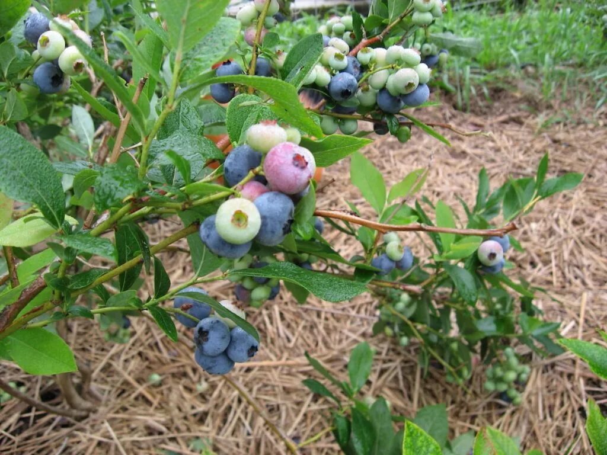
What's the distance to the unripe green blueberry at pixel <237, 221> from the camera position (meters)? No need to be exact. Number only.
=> 0.20
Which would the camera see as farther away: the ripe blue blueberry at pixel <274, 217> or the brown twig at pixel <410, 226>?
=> brown twig
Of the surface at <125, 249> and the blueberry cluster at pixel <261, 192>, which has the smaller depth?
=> blueberry cluster at pixel <261, 192>
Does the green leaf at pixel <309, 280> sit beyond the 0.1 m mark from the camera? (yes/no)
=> Yes.
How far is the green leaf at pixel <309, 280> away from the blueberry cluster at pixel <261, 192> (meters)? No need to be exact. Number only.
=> 0.04
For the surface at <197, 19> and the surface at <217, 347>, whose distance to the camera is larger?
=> surface at <217, 347>
